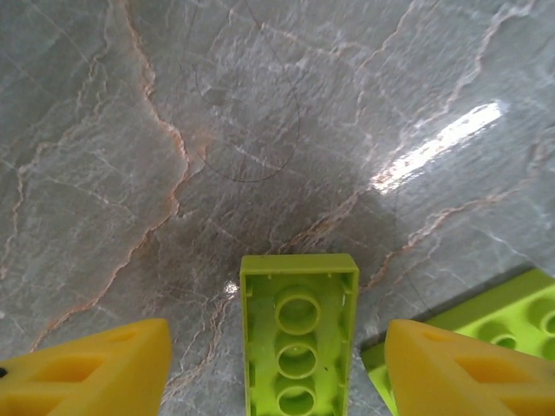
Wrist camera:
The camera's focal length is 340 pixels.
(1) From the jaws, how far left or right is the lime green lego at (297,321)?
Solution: Right: 0.6 cm.
